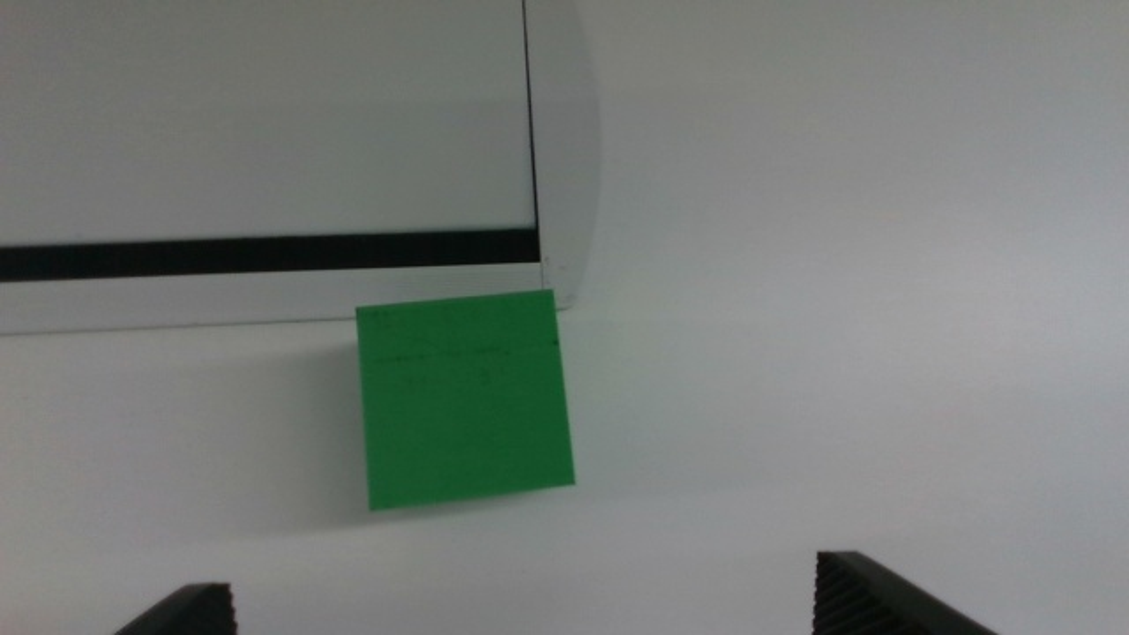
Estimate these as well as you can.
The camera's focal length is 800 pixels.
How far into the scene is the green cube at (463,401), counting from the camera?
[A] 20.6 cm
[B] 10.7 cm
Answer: A
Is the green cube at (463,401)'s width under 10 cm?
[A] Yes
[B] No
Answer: A
